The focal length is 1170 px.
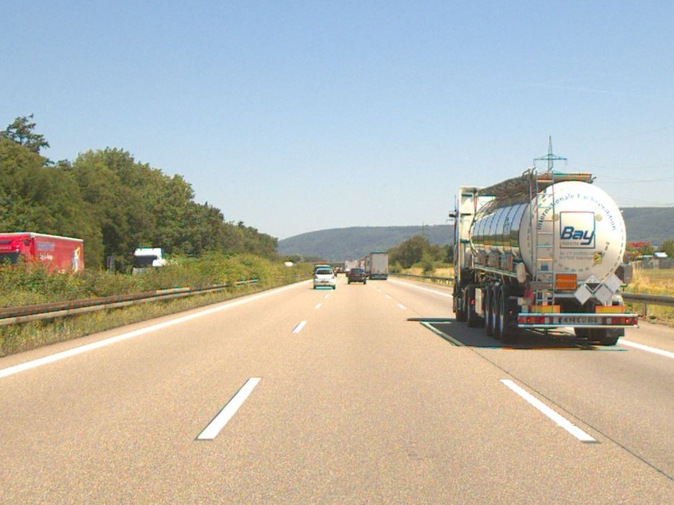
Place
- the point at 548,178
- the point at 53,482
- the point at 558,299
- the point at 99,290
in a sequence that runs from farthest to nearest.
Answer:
the point at 99,290 > the point at 548,178 > the point at 558,299 > the point at 53,482

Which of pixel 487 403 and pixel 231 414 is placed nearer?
pixel 231 414

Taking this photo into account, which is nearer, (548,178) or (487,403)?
(487,403)

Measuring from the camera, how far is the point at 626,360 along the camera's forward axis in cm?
2003

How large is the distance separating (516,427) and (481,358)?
8.85 metres

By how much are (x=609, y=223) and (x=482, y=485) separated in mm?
14498

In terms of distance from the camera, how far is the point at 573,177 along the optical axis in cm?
2281

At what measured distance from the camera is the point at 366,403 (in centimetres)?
1343

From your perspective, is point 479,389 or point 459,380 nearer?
point 479,389

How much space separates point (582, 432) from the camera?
10995 mm

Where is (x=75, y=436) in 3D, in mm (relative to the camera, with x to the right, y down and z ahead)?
(-2391, 1607, 10791)

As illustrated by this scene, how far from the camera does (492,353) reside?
21729 mm

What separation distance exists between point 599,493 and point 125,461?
376 centimetres

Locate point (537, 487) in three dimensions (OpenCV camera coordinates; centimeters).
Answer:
(142, 158, 822)

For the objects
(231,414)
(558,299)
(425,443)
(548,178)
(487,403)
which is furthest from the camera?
(548,178)

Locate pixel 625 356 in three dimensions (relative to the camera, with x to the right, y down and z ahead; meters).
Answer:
(5.25, 1.80, 21.18)

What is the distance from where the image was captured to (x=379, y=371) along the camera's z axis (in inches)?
695

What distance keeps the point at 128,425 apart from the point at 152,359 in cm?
828

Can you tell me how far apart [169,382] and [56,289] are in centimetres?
1282

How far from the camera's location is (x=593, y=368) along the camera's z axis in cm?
1845

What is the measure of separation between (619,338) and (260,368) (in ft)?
29.2

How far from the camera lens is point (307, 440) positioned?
10582mm

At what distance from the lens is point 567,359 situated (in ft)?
67.4
